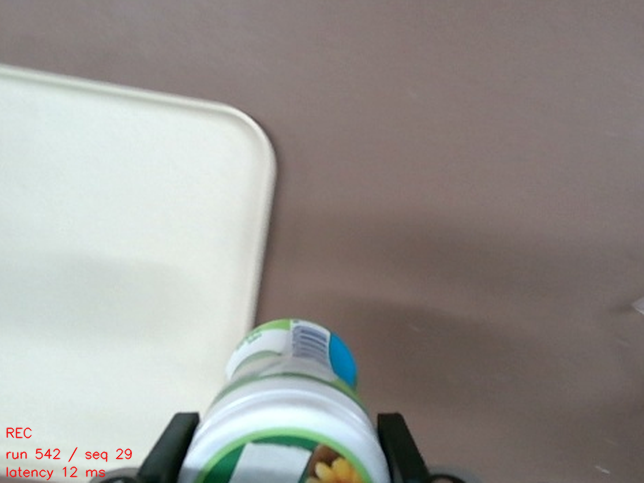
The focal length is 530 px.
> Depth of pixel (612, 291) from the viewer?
33.8 centimeters
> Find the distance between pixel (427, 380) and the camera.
35.2 centimeters
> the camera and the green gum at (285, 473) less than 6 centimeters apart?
no
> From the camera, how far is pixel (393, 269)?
33.6 centimeters
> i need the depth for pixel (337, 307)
34.2 centimeters
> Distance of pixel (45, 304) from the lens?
34.0 centimeters
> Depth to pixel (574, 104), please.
31.3 centimeters
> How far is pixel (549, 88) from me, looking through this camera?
31.1 centimeters
